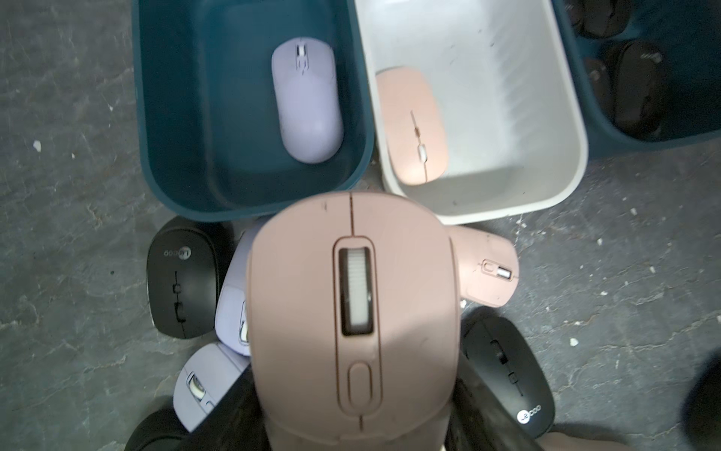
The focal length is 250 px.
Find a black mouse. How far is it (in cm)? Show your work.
Position in the image: (191, 248)
Edge pixels: (146, 272), (221, 283)
Apparent size = √((221 - 146)² + (283 - 272)²) = 76 px
True size ≈ 5.8 cm
Distance = focal length · true size / apparent size = 250 · 5.8 / 76 = 19.1 cm
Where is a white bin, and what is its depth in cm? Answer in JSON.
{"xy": [486, 52], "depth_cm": 26.6}
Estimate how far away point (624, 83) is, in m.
0.248
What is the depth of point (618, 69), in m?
0.250
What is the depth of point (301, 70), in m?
0.216
